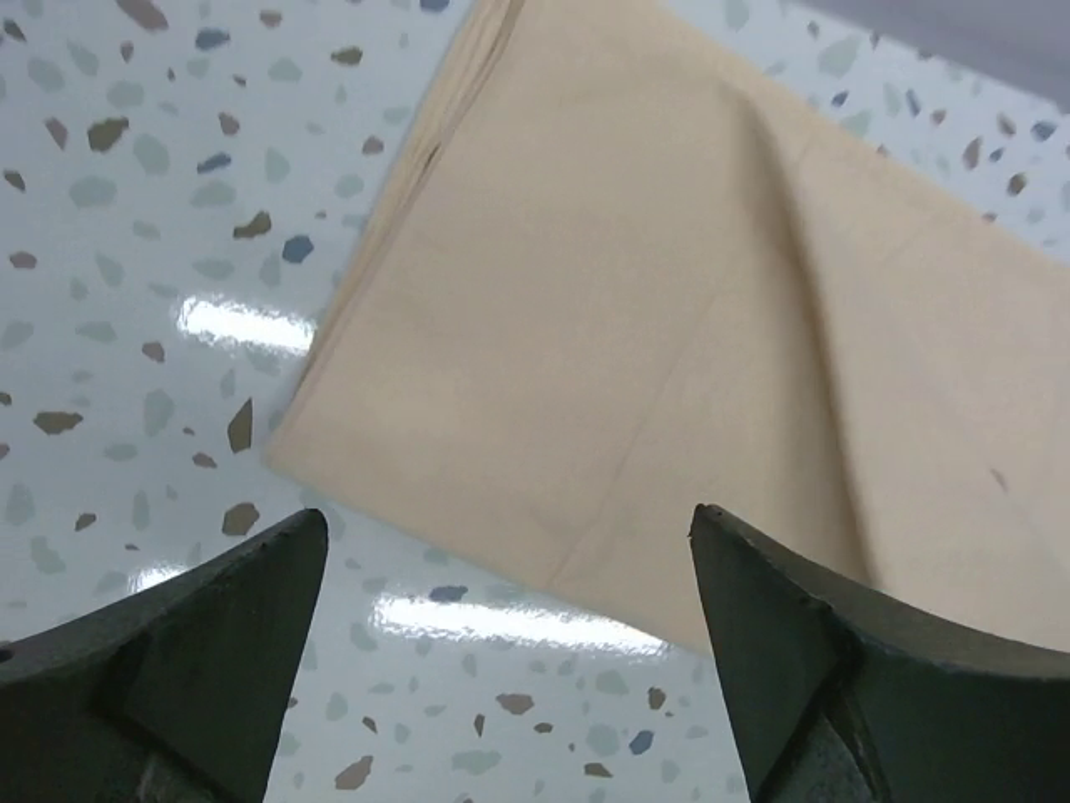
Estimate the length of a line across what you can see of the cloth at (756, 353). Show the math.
Real size ~ 31.4 cm
Edge pixels: (632, 624), (855, 139)
Apparent size = sqrt((855 - 632)**2 + (624 - 139)**2) = 534 px
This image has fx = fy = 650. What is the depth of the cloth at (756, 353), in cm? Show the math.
Distance = focal length * real size / apparent size = 650 * 31.4 / 534 = 38.2 cm
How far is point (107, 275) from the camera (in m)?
0.299
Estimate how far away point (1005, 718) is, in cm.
5.1
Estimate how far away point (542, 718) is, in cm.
35.6
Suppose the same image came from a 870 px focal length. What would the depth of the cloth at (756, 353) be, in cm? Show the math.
Distance = focal length * real size / apparent size = 870 * 31.4 / 534 = 51.2 cm
